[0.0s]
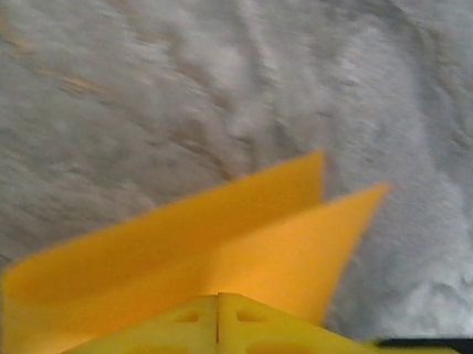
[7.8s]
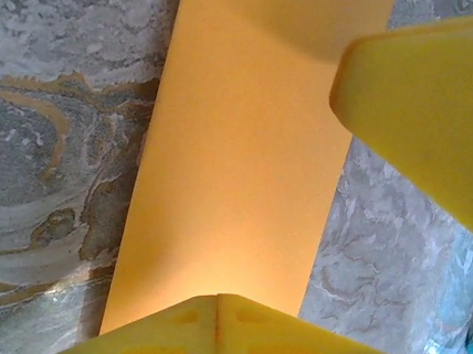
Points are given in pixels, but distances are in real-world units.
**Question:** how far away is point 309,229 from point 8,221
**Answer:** Around 2.7 inches.

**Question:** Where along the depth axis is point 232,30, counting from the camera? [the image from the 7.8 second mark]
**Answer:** Around 3.6 inches.

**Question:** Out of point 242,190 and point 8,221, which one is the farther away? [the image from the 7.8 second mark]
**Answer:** Point 242,190 is further away.

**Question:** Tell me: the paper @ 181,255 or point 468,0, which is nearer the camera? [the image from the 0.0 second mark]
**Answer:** Looks like the paper @ 181,255.

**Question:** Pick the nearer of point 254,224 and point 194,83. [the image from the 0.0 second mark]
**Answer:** Point 194,83 is nearer.

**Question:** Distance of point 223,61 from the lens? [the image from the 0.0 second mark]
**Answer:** Depth: 3.9 inches.

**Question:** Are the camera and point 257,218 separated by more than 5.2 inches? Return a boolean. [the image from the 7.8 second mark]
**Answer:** False

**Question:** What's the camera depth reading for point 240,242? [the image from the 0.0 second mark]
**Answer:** I'd estimate 4.6 inches.

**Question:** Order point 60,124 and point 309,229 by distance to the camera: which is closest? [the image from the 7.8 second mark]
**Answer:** That would be point 60,124.

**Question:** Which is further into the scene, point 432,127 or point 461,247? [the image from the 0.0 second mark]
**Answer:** Farther: point 461,247

